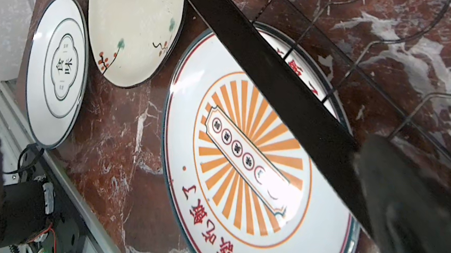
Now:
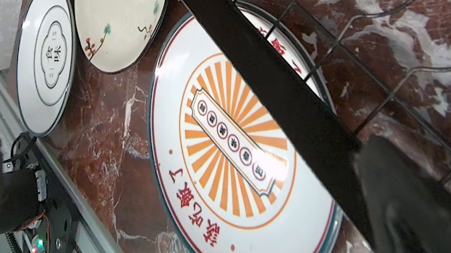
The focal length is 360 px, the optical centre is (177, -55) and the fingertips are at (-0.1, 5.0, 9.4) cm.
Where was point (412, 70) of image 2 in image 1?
[428, 96]
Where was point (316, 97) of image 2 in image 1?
[333, 118]
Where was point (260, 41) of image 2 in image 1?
[278, 61]
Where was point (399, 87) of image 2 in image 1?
[415, 112]
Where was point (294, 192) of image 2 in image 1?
[309, 213]
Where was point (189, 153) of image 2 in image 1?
[203, 170]
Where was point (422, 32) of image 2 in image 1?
[436, 59]
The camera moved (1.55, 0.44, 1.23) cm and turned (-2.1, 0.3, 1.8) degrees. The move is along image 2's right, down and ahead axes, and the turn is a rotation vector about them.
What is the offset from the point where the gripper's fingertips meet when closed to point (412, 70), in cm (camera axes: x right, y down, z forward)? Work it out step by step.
In image 1: (428, 96)
Lens distortion: small
Corrected for the turn = (428, 96) rotated by (2.1, -0.3, -1.8) degrees = (426, 72)
Parallax in x = 426 − 412 = 14 px
Pixels from centre = 426 − 177 = 249 px
Depth = (focal length × move right − pixels from centre × move ahead) / parallax = (360 × 1.55 − 249 × 1.23) / 14 = (558 − 306.27) / 14 = 251.73 / 14 = 18.0 cm
Right of the camera ≈ 11.8 cm
Down from the camera ≈ 5.9 cm
From the fingertips = (right, down, depth) − fingertips = (11.8, 5.9, 18.0) − (-0.1, 5.0, 9.4) = (11.9, 0.9, 8.6) cm
Between the fingers? no
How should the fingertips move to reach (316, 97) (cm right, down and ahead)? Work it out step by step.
In image 1: (333, 118)
Lens distortion: small
Corrected for the turn = (333, 118) rotated by (2.1, -0.3, -1.8) degrees = (333, 97)
Parallax in x = 333 − 316 = 17 px
Pixels from centre = 333 − 177 = 156 px
Depth = (focal length × move right − pixels from centre × move ahead) / parallax = (360 × 1.55 − 156 × 1.23) / 17 = (558 − 191.88) / 17 = 366.12 / 17 = 21.5 cm
Right of the camera ≈ 8.4 cm
Down from the camera ≈ 8.5 cm
From the fingertips = (right, down, depth) − fingertips = (8.4, 8.5, 21.5) − (-0.1, 5.0, 9.4) = (8.5, 3.5, 12.1) cm
Between the fingers? no
